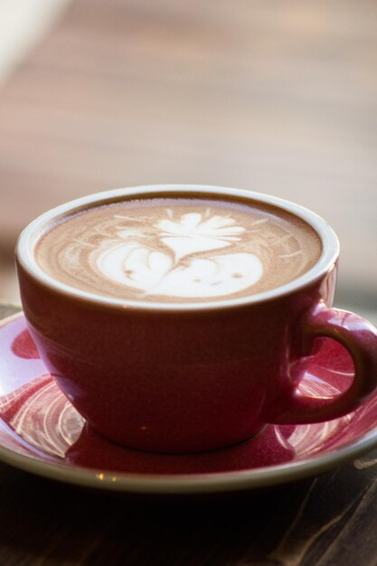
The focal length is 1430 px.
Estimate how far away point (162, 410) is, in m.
0.398
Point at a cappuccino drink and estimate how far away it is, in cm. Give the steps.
Pixel: (179, 249)
Endpoints: (35, 252), (320, 247)
Apparent span = √((320 − 35)² + (252 − 247)²) = 285 px
True span ≈ 8.5 cm
Depth = focal length × true span ÷ apparent span = 1430 × 8.5 ÷ 285 = 42.6 cm
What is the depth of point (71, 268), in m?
0.417
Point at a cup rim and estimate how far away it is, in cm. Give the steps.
Pixel: (162, 192)
Endpoints: (15, 246), (338, 246)
Apparent span = 338 − 15 = 323 px
True span ≈ 9.7 cm
Depth = focal length × true span ÷ apparent span = 1430 × 9.7 ÷ 323 = 42.9 cm
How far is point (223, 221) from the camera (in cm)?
44.9
